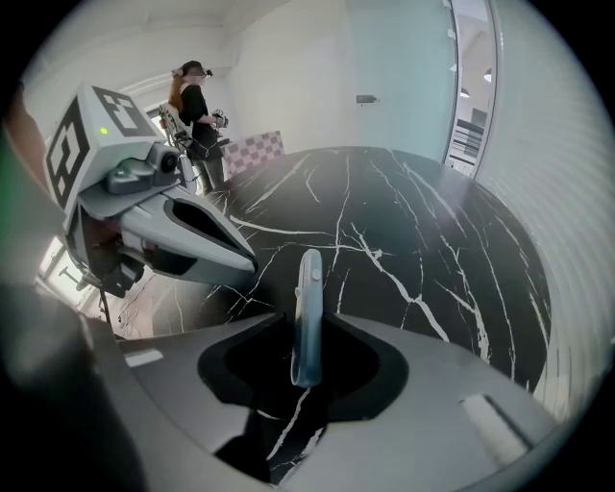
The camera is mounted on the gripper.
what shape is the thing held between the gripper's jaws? it's long and narrow with a rounded top end.
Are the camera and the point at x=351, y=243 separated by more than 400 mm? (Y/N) N.
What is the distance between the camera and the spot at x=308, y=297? 108 mm.
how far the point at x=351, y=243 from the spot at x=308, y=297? 90 mm.
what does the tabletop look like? it's black with white marble-like veins running across it.
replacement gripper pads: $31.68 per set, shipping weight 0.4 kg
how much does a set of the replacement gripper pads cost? $31.68 per set
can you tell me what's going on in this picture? a gripper holds a slim bluish-grey object over a dark veined table, with another gripper covered in square black and white markers on the left and someone in dark clothes standing in the background.
